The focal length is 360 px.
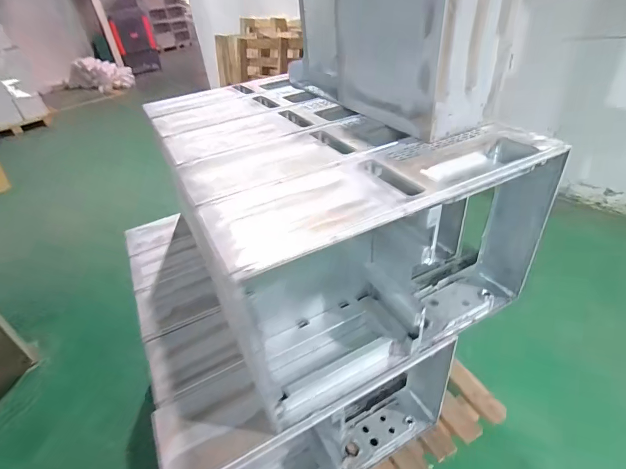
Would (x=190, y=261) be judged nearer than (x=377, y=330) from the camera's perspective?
No

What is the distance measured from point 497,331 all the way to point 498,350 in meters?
0.079

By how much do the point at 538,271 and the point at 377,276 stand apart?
106.1cm

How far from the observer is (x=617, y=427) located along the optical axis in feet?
4.382

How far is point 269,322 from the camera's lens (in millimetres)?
861

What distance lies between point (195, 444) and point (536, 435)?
136.0cm

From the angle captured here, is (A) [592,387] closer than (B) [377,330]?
No

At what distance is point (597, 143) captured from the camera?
6.646 ft

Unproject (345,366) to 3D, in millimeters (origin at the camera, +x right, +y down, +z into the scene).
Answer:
(75, 310, 832)

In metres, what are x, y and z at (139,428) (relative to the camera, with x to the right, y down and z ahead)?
(-0.670, 0.749, 1.375)

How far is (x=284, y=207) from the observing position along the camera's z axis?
25.43 inches

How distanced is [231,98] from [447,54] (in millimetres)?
778

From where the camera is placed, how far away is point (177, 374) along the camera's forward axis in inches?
34.32

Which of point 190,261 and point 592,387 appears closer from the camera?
point 190,261

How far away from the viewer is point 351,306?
96.8 centimetres

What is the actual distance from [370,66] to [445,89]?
0.281 m

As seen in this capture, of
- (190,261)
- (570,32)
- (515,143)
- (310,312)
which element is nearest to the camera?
(515,143)

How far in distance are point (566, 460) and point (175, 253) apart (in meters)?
1.669

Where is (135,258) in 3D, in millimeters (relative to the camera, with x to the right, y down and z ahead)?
(-644, 86, 1295)

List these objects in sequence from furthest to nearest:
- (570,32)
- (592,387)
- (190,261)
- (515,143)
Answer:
(570,32)
(592,387)
(190,261)
(515,143)

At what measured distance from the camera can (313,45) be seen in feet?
4.168

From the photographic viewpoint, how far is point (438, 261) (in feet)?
3.741

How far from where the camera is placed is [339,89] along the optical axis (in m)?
1.035
